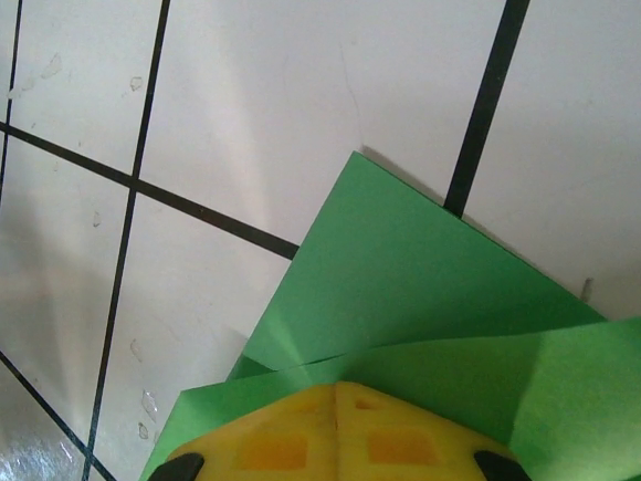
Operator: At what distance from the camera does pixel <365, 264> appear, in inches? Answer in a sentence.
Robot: Relative to the camera, pixel <365, 264> sits at a depth of 4 inches.
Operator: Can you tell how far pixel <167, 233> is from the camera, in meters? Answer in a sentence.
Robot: Looking through the camera, pixel <167, 233> is about 0.13 meters away.
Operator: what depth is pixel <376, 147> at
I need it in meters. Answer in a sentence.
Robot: From where the picture was taken, pixel <376, 147> is about 0.09 meters away.
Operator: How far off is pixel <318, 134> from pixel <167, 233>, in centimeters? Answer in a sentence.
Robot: Taking depth into account, pixel <167, 233> and pixel <318, 134> are 6 centimeters apart.
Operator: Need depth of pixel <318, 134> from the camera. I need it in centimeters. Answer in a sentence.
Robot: Along the camera's viewing axis, pixel <318, 134> is 10 centimeters out.
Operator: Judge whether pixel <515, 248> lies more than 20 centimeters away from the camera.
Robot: no
